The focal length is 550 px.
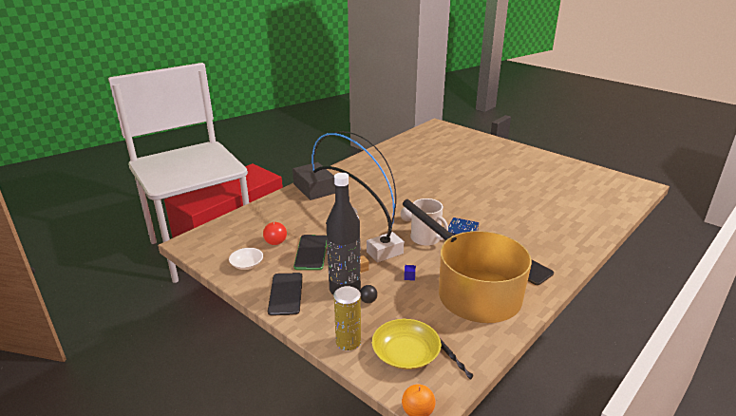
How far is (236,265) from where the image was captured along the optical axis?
54.46 inches

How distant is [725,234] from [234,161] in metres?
1.993

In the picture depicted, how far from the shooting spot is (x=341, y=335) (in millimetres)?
1110

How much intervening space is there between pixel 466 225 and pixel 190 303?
1397 millimetres

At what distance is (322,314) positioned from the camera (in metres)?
1.229

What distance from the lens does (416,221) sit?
57.01 inches

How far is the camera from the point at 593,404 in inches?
74.46

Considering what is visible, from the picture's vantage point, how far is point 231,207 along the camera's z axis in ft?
8.268

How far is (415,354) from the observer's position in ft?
3.666

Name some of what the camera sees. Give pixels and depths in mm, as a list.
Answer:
- bowl [246,258]: 1411 mm
- phone [285,293]: 1281 mm
- mug [423,231]: 1450 mm

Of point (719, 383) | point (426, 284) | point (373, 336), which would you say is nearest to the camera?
point (373, 336)

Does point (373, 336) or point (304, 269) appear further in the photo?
point (304, 269)

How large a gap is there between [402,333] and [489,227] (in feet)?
1.691

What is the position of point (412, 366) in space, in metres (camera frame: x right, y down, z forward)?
(0.089, 0.315, 1.087)

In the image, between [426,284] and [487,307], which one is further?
[426,284]

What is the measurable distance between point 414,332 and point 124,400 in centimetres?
127.5

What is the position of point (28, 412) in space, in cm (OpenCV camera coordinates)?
(-116.5, 70.3, 185.9)

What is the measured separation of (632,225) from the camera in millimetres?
1554
